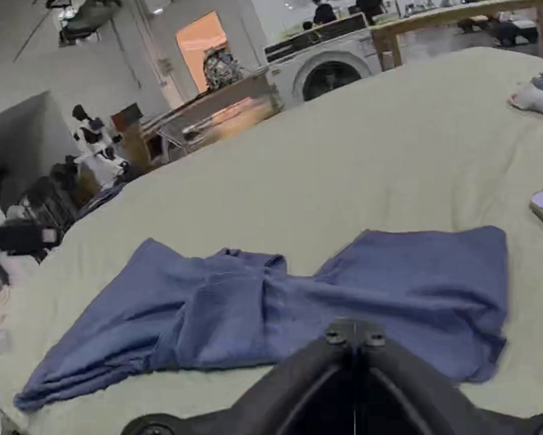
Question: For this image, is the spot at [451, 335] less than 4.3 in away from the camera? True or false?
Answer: False

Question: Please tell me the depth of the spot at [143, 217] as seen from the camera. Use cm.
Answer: About 79.5 cm

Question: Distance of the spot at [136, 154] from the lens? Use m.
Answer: About 5.017 m

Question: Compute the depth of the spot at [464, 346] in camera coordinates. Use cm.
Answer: About 15.7 cm

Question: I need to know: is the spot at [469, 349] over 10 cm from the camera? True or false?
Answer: True

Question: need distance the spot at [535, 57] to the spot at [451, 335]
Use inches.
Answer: About 35.4 in

